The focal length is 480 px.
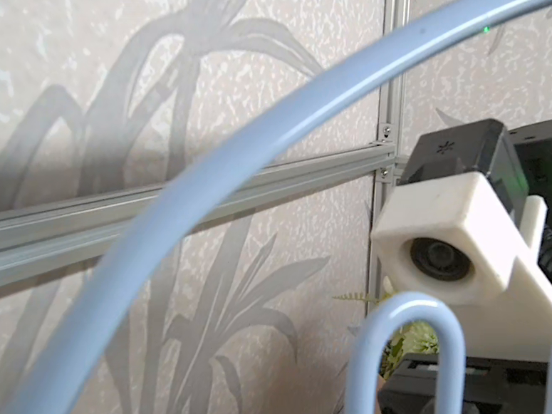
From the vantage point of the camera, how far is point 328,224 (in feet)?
2.216

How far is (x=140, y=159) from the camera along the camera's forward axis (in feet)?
1.276

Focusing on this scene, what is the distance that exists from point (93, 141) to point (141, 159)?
0.044 m

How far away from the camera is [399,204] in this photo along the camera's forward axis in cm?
13.7

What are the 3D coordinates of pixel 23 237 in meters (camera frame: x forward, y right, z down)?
(0.278, -0.131, 0.016)

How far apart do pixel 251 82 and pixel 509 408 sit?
1.329 feet

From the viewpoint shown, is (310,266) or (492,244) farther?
(310,266)

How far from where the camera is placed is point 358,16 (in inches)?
26.34

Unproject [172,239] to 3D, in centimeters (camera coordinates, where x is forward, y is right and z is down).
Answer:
(7.1, -1.4, 0.4)

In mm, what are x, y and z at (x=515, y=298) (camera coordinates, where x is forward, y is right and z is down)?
(138, 74, 27)

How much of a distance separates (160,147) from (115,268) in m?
0.347

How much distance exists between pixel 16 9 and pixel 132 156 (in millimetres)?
114

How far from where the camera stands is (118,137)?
0.370 metres

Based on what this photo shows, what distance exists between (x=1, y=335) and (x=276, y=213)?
30.6cm

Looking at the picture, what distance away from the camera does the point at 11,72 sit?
304 mm

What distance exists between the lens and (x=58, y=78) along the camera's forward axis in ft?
1.077

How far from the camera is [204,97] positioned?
441 millimetres

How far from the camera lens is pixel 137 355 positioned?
1.355ft

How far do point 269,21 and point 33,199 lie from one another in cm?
28.9
